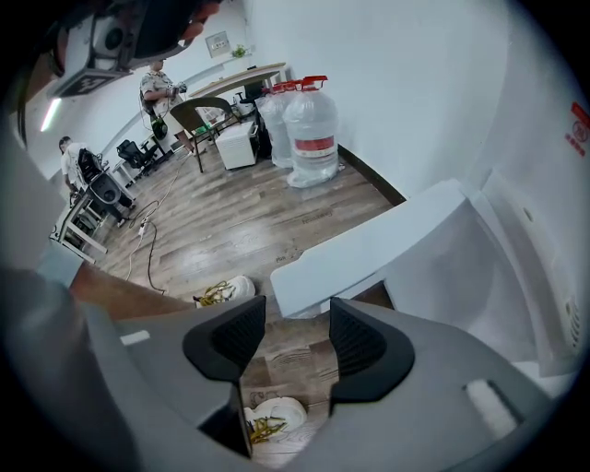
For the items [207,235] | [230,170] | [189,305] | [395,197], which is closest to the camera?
[189,305]

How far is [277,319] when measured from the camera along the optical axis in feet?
1.312

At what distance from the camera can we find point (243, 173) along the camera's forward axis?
94.6 cm

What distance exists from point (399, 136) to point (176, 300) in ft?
3.768

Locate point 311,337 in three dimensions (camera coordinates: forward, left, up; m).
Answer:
(0.355, -0.043, -0.316)

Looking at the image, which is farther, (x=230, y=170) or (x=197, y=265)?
(x=230, y=170)

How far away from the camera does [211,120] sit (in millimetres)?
920

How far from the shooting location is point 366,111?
0.474 metres

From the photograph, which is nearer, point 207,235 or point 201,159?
point 207,235

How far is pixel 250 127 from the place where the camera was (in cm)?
86.8

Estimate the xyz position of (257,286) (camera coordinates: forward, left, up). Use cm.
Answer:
(47.3, 14.1, -19.6)

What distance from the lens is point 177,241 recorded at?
2.234ft

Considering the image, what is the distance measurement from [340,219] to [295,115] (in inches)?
19.48

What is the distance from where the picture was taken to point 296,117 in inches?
19.49

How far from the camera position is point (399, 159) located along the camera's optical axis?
0.440m

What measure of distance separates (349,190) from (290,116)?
44.9cm

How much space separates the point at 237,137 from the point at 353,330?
1091mm

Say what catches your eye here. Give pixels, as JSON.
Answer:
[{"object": "chair", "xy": [196, 114]}, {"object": "desk", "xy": [246, 75]}]
